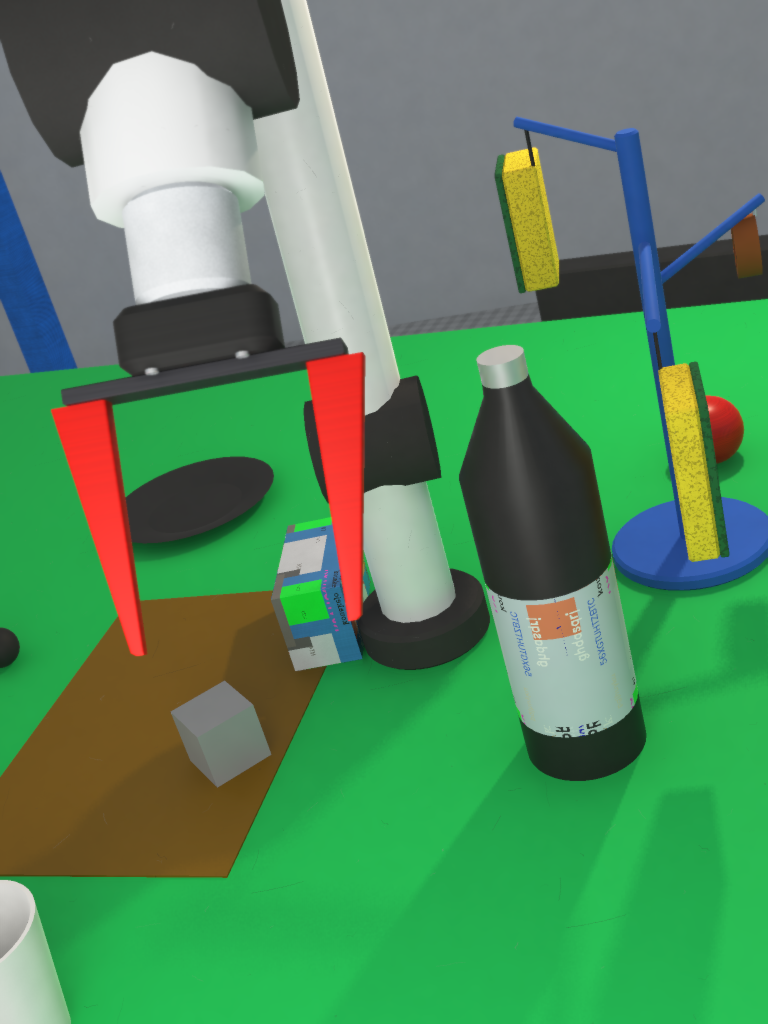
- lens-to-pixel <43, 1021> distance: 0.790 meters.
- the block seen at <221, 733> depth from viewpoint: 0.989 meters.
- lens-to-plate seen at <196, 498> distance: 1.481 meters.
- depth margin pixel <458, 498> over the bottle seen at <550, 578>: 0.500 meters.
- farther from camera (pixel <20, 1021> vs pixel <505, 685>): Pixel <505, 685>.
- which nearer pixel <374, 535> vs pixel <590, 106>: Pixel <374, 535>.
